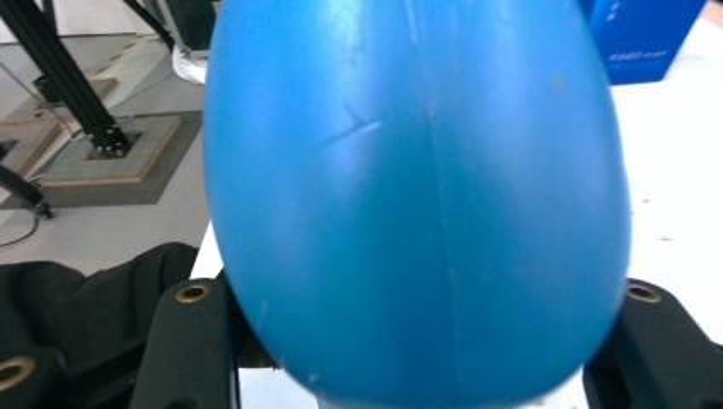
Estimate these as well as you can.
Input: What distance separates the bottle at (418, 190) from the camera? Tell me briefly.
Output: The depth is 49 mm.
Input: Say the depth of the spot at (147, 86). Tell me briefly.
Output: 1927 mm or so.
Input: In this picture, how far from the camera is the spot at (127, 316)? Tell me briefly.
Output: Approximately 309 mm.
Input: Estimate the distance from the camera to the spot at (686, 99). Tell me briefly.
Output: I'd say 314 mm.
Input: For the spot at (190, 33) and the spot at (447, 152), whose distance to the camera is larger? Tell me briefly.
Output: I think the spot at (190, 33).
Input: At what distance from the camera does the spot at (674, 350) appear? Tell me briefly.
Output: It's roughly 62 mm from the lens.
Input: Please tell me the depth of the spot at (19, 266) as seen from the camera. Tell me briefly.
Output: Somewhere near 341 mm.
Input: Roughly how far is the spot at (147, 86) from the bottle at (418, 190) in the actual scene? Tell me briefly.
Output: roughly 2274 mm
